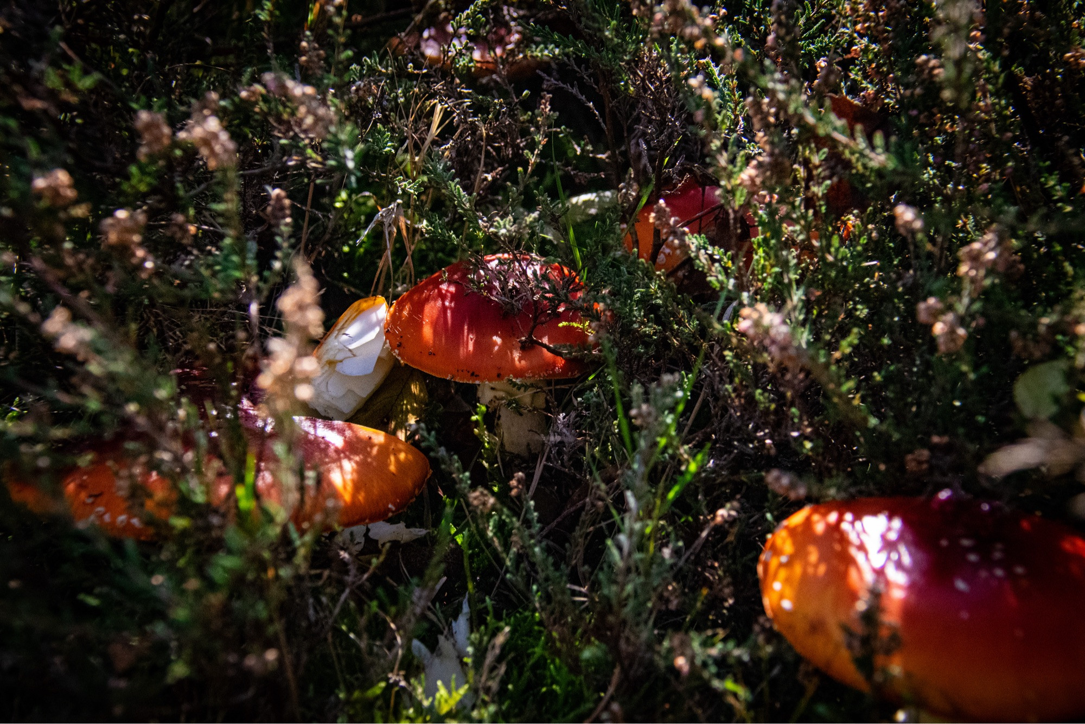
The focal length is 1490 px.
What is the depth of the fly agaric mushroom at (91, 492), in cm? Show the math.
Edge pixels: (12, 477), (164, 520)
Physical size ≈ 6.9 cm
Size in the image = √((164 − 12)² + (520 − 477)²) = 158 px
Depth = focal length × physical size / size in the image = 1490 × 6.9 / 158 = 65.1 cm
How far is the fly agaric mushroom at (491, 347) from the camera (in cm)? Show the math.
Edge pixels: (386, 317), (541, 448)
Physical size ≈ 10.0 cm
Size in the image = √((541 − 386)² + (448 − 317)²) = 203 px
Depth = focal length × physical size / size in the image = 1490 × 10.0 / 203 = 73.4 cm
